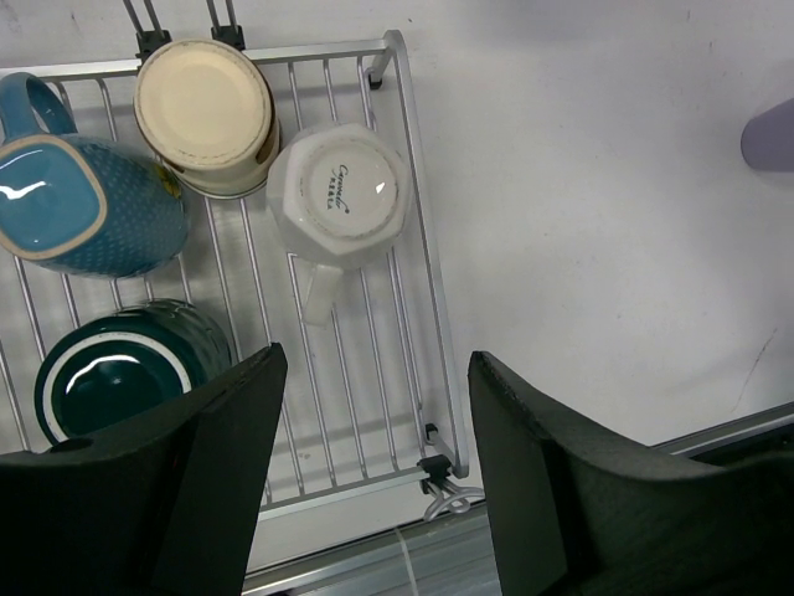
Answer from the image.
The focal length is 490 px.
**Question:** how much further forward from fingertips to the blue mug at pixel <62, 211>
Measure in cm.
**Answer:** I'd say 8.1 centimetres.

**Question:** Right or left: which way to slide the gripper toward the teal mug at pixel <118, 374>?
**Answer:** Left, judging by the image.

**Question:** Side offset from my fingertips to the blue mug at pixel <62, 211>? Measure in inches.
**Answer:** Roughly 5.6 inches left.

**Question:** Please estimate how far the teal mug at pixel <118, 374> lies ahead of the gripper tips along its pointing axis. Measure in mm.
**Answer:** About 42 millimetres.

